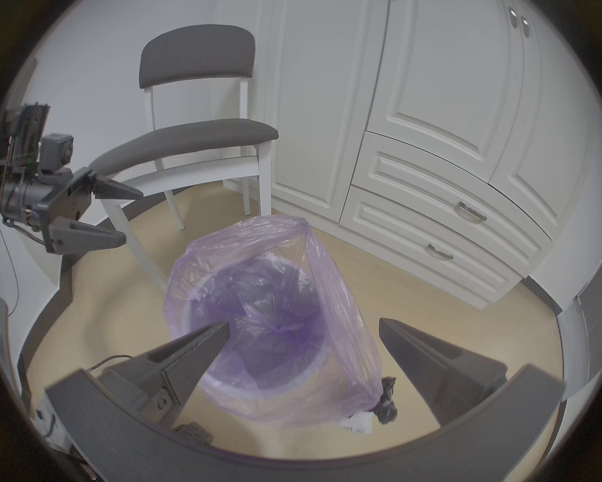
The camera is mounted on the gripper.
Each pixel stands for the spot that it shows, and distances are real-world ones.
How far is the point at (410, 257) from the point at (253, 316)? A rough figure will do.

23 inches.

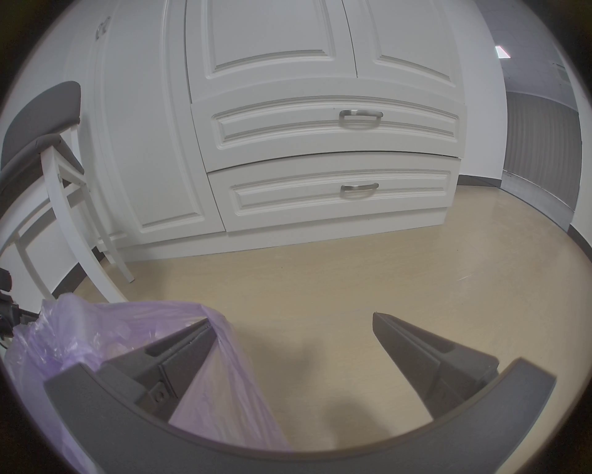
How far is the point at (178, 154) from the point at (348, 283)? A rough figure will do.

21 inches.

